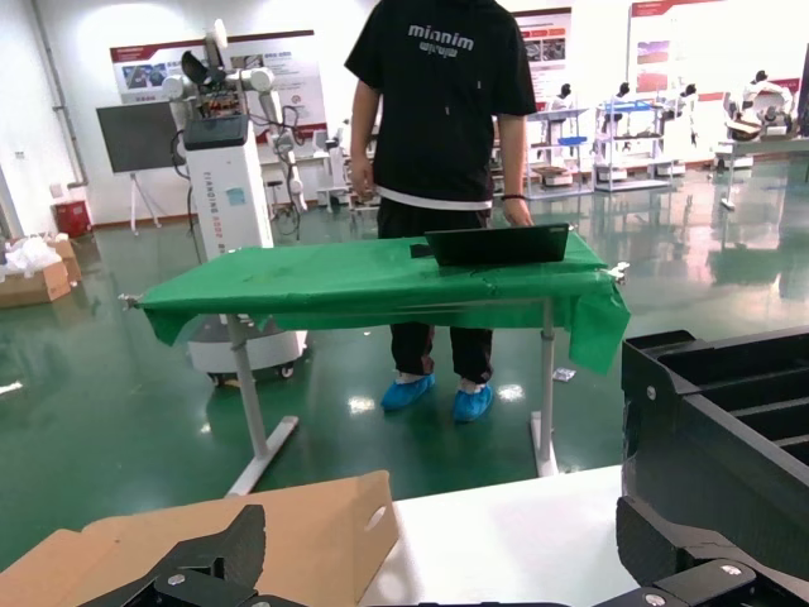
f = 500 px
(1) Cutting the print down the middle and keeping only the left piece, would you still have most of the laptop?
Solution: No
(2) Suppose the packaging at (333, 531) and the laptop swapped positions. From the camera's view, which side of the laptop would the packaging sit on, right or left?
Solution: Right
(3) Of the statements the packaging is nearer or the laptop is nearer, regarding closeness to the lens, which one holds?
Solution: The packaging is nearer
